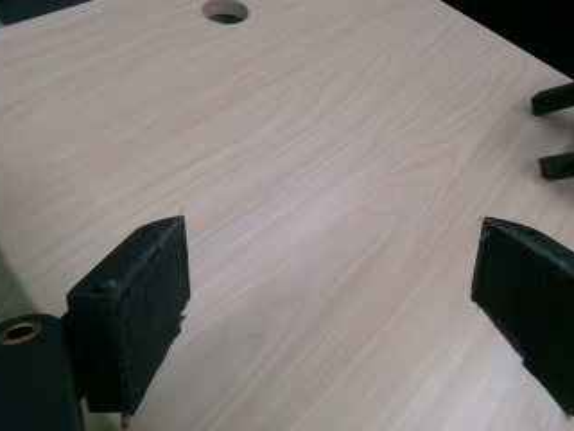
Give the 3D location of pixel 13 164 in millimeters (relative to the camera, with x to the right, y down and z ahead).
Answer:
(-195, -37, 281)

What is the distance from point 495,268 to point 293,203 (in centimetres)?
21.0

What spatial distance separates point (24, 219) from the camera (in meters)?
0.259

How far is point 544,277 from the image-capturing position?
0.240ft

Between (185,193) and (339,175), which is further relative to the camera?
(339,175)

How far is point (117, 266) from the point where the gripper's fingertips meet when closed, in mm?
60

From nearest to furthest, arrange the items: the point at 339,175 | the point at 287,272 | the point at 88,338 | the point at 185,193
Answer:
1. the point at 88,338
2. the point at 287,272
3. the point at 185,193
4. the point at 339,175

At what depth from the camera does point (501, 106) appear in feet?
1.281

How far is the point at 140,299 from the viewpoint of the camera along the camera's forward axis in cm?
7.3

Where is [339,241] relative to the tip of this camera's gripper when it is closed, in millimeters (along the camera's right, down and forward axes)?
(25, 11, 167)

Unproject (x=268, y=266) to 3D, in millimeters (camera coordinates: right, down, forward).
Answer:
(-12, 34, 262)

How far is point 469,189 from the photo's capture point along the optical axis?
0.324 meters

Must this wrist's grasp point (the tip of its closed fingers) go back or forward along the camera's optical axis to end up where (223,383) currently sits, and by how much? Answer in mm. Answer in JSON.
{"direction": "forward", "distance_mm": 108}

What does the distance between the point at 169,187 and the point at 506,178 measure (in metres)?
0.284

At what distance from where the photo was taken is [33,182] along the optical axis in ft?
0.902

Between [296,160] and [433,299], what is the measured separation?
0.481 ft

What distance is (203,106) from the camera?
334 mm

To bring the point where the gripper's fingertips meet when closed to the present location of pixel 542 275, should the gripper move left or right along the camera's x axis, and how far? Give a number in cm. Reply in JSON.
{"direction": "right", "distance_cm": 3.7}

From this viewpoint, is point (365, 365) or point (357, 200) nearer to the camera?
point (365, 365)

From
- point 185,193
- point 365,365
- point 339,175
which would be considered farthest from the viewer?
point 339,175

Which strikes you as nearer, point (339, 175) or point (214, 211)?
point (214, 211)

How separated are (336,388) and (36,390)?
7.95 inches

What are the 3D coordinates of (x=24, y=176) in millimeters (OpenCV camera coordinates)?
(-184, -27, 276)

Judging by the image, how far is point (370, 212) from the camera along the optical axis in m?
0.297

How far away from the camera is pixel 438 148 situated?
0.346 m

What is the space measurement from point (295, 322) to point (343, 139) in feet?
0.549

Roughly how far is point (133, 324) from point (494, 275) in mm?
77
